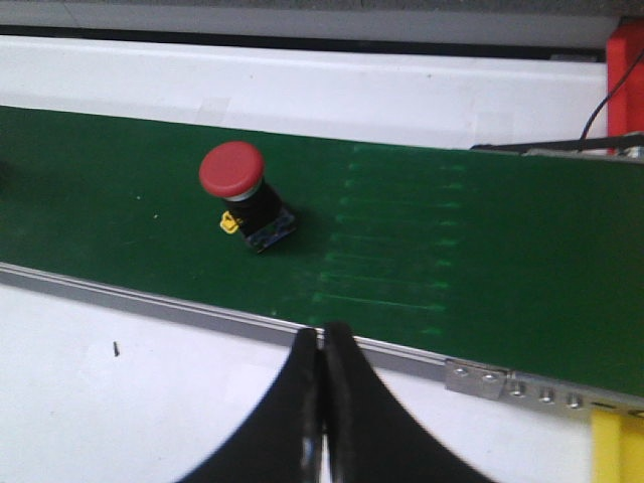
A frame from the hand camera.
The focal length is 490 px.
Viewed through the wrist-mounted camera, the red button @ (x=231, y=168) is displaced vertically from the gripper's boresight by 0.5cm up.
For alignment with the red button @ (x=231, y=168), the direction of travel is left.
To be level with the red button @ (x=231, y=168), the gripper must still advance 17.8cm.
